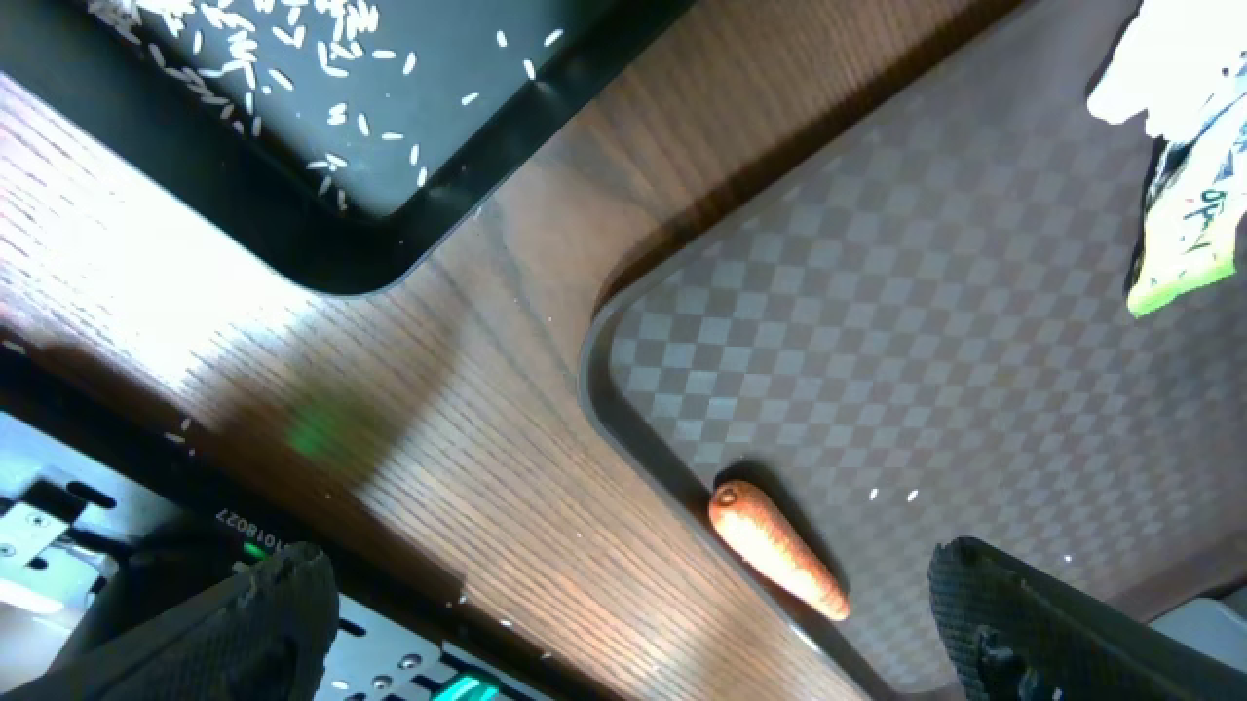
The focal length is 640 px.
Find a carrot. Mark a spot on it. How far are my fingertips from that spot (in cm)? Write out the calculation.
Where the fingertips would meet: at (621, 576), depth ≈ 9.5 cm
Carrot: at (751, 524), depth ≈ 28.4 cm
Forward = object depth - fingertip depth = 28.4 - 9.5 = 18.9 cm
Right of the fingertips ≈ 5.6 cm
Down from the fingertips ≈ 4.4 cm
Total distance = sqrt(forward^2 + right^2 + down^2) = sqrt(18.9^2 + 5.6^2 + 4.4^2) = 20.2 cm
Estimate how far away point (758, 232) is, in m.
0.242
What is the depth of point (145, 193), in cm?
20.0
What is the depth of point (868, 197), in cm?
24.2
